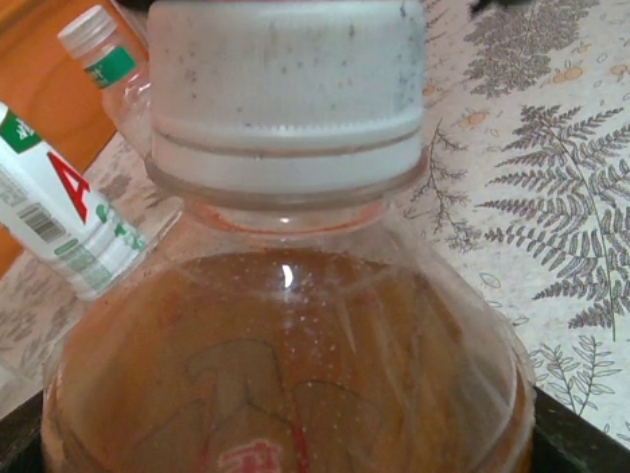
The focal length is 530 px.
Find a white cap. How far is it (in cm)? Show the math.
Location: (94, 26)
Endpoints: (65, 47), (110, 14)
Apparent size = sqrt((110 - 65)^2 + (47 - 14)^2) = 56 px
Real size ≈ 3.9 cm
Depth = focal length * real size / apparent size = 530 * 3.9 / 56 = 36.9 cm
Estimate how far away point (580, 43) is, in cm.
32.7
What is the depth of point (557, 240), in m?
0.236
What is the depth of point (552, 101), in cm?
30.3
